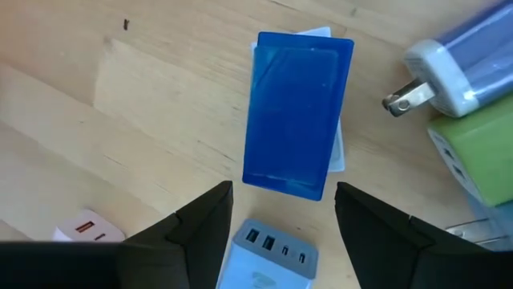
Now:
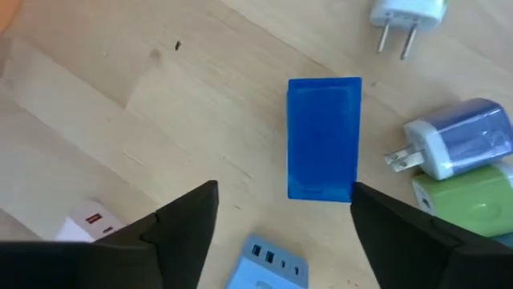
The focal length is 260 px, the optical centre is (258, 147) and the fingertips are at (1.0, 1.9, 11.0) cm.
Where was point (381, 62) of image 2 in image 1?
out of view
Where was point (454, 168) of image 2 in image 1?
[479, 97]
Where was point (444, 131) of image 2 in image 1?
[454, 44]
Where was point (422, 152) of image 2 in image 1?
[429, 82]
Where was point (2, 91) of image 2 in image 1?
out of view
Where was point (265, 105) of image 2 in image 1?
[233, 71]
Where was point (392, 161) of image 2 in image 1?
[390, 105]
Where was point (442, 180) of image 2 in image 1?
[463, 116]
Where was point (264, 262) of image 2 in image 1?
[262, 248]
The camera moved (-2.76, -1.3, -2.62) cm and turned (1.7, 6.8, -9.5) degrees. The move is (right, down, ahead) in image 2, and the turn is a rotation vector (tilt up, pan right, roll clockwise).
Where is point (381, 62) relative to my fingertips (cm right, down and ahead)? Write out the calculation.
Same point in image 1: out of view, so can't triangulate
Estimated depth ≈ 14.5 cm
Right of the camera = (x - centre x) × depth / focal length = (381 - 258) × 14.5 / 260 = 6.9 cm
Down from the camera = (y - centre y) × depth / focal length = (62 - 147) × 14.5 / 260 = -4.7 cm
From the fingertips = (right, down, depth) - fingertips = (6.9, -4.7, 14.5) - (1.0, 1.9, 11.0) = (5.9, -6.6, 3.5) cm
Is that point where the fingertips would close? no
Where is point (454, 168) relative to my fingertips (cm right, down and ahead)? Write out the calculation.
Same point in image 1: (479, 97)
Lens distortion: small
Without the rotation = (479, 97) rotated by (-1.7, -6.8, 9.5) degrees = (434, 140)
Parallax in y = 140 - 168 = -28 px
Pixels from centre = 140 - 147 = -7 px
Depth = (focal length × move down - pixels from centre × move ahead) / parallax = (260 × (-1.3) - (-7) × (-2.62)) / (-28) = (-338 - 18.34) / (-28) = -356.34 / (-28) = 12.7 cm
Right of the camera = (x - centre x) × depth / focal length = (454 - 258) × 12.7 / 260 = 9.6 cm
Down from the camera = (y - centre y) × depth / focal length = (168 - 147) × 12.7 / 260 = 1.0 cm
From the fingertips = (right, down, depth) - fingertips = (9.6, 1.0, 12.7) - (1.0, 1.9, 11.0) = (8.6, -0.9, 1.7) cm
Is that point where the fingertips would close? no
